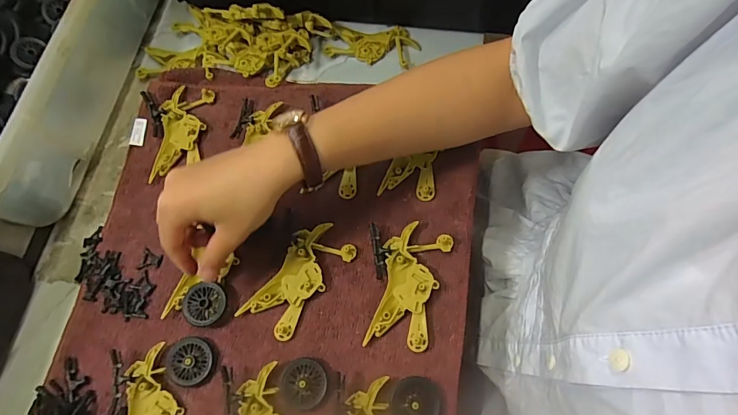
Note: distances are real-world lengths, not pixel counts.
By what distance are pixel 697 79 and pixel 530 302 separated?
211mm

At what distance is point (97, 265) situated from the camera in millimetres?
380

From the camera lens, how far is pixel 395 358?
1.084 feet

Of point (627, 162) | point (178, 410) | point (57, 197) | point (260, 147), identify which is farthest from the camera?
point (57, 197)

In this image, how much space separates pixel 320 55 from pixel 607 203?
334mm

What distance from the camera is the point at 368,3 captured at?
16.63 inches

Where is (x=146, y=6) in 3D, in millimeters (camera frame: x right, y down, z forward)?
(-254, -230, 478)

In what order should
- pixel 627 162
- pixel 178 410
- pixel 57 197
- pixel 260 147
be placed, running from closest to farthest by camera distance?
pixel 627 162, pixel 260 147, pixel 178 410, pixel 57 197

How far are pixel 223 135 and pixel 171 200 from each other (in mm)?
157

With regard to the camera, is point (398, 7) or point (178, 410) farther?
point (398, 7)

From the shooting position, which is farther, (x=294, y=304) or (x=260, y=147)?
(x=294, y=304)

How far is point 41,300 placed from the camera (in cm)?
38.6

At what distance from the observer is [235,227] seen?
0.961 feet

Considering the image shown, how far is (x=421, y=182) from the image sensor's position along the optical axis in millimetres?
378

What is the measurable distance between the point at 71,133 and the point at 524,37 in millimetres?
416

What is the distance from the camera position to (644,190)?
0.206m

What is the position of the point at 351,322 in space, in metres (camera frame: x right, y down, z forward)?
(-0.014, 0.095, 0.344)

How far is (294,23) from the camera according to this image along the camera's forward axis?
43.6 centimetres

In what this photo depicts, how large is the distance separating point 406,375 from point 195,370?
0.170 metres

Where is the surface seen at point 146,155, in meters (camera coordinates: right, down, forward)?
(-0.225, -0.052, 0.423)

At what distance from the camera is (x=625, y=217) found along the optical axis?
0.213 metres

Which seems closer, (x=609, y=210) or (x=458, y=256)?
(x=609, y=210)

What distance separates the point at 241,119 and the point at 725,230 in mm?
378
